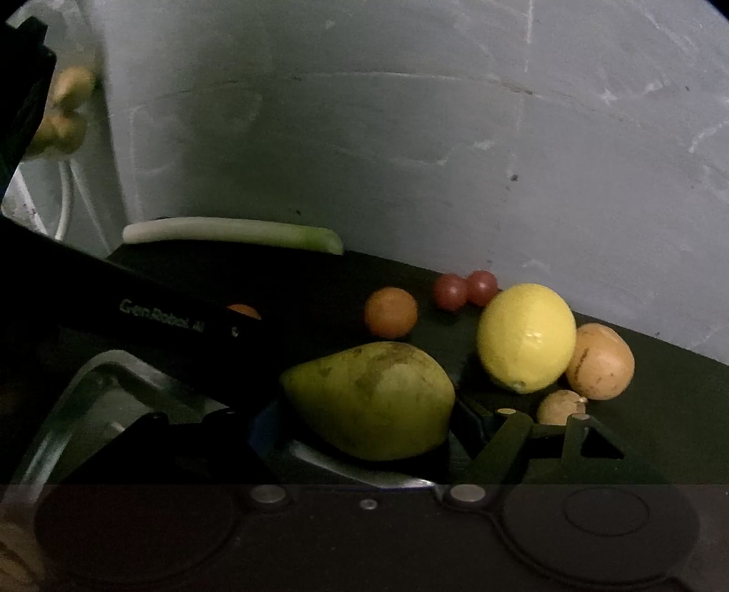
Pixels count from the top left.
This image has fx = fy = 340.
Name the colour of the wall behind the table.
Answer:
Grey
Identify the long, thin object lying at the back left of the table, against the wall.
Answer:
It is a pale green and white vegetable stalk that looks like a leek or large spring onion.
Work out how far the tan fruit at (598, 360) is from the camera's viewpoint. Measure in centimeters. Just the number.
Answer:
14.0
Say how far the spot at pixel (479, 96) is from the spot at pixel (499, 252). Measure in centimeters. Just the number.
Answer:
10.0
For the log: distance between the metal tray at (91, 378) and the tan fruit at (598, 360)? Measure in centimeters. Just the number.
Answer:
29.4
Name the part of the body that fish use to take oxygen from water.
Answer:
Gills
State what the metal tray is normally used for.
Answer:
It is normally used for holding or carrying food and other items.
